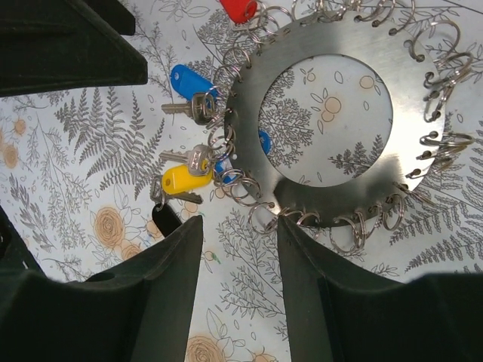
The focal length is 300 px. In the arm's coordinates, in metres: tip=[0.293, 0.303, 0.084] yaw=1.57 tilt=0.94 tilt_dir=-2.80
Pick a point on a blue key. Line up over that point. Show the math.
Blue key: pixel (186, 82)
Spot straight below the gripper: (279, 210)
Offset right in the picture ≈ -0.074 m
Offset up in the picture ≈ 0.098 m
Picture right, in the arm's axes = (cos(yaw), sin(yaw)) = (cos(1.57), sin(1.57)) = (0.001, 1.000)
Picture up, in the arm's axes = (-sin(yaw), cos(yaw)) = (-1.000, 0.001)
Move = offset right * picture right + offset up * picture up = -0.074 * (0.001, 1.000) + 0.098 * (-1.000, 0.001) = (-0.098, -0.074) m
Goal = tip + move = (0.293, 0.303) + (-0.098, -0.074) = (0.195, 0.229) m
Distance to move = sqrt((-0.098)^2 + (-0.074)^2) = 0.123 m
Lined up already (within 0.02 m)? 0.123 >= 0.02, so no
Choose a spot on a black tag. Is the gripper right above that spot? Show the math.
Black tag: pixel (167, 220)
Spot straight below the gripper: (279, 210)
Offset right in the picture ≈ -0.098 m
Offset up in the picture ≈ -0.013 m
Picture right, in the arm's axes = (cos(yaw), sin(yaw)) = (cos(1.57), sin(1.57)) = (0.001, 1.000)
Picture up, in the arm's axes = (-sin(yaw), cos(yaw)) = (-1.000, 0.001)
Move = offset right * picture right + offset up * picture up = -0.098 * (0.001, 1.000) + (-0.013) * (-1.000, 0.001) = (0.013, -0.098) m
Goal = tip + move = (0.293, 0.303) + (0.013, -0.098) = (0.306, 0.205) m
Distance to move = sqrt(0.013^2 + (-0.098)^2) = 0.099 m
Lined up (within 0.02 m)? 0.099 >= 0.02, so no
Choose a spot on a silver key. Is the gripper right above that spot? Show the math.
Silver key: pixel (192, 108)
Spot straight below the gripper: (279, 210)
Offset right in the picture ≈ -0.070 m
Offset up in the picture ≈ 0.077 m
Picture right, in the arm's axes = (cos(yaw), sin(yaw)) = (cos(1.57), sin(1.57)) = (0.001, 1.000)
Picture up, in the arm's axes = (-sin(yaw), cos(yaw)) = (-1.000, 0.001)
Move = offset right * picture right + offset up * picture up = -0.070 * (0.001, 1.000) + 0.077 * (-1.000, 0.001) = (-0.077, -0.070) m
Goal = tip + move = (0.293, 0.303) + (-0.077, -0.070) = (0.216, 0.233) m
Distance to move = sqrt((-0.077)^2 + (-0.070)^2) = 0.104 m
Lined up (within 0.02 m)? 0.104 >= 0.02, so no
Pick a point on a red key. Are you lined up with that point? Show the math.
Red key: pixel (240, 10)
Spot straight below the gripper: (279, 210)
Offset right in the picture ≈ -0.027 m
Offset up in the picture ≈ 0.144 m
Picture right, in the arm's axes = (cos(yaw), sin(yaw)) = (cos(1.57), sin(1.57)) = (0.001, 1.000)
Picture up, in the arm's axes = (-sin(yaw), cos(yaw)) = (-1.000, 0.001)
Move = offset right * picture right + offset up * picture up = -0.027 * (0.001, 1.000) + 0.144 * (-1.000, 0.001) = (-0.144, -0.027) m
Goal = tip + move = (0.293, 0.303) + (-0.144, -0.027) = (0.149, 0.276) m
Distance to move = sqrt((-0.144)^2 + (-0.027)^2) = 0.147 m
Lined up (within 0.02 m)? 0.147 >= 0.02, so no
